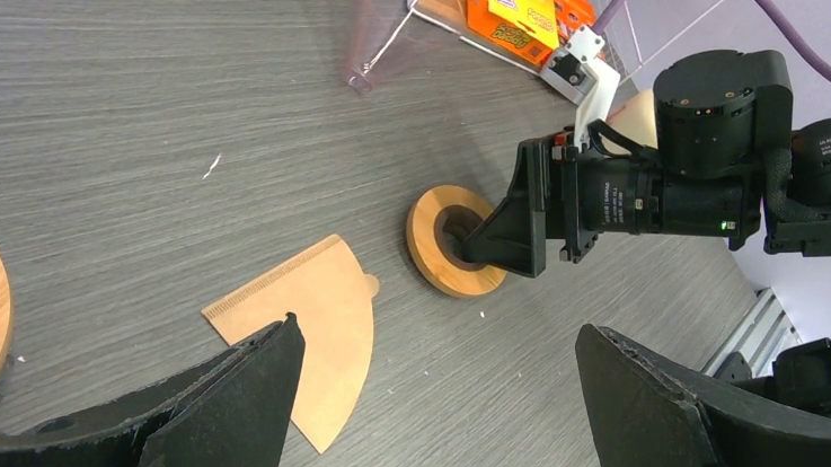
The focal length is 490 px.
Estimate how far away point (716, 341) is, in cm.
63.7
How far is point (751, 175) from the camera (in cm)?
29.7
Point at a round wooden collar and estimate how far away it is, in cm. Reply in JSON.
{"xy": [450, 211], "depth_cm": 41.7}
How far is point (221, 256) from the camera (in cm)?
32.1
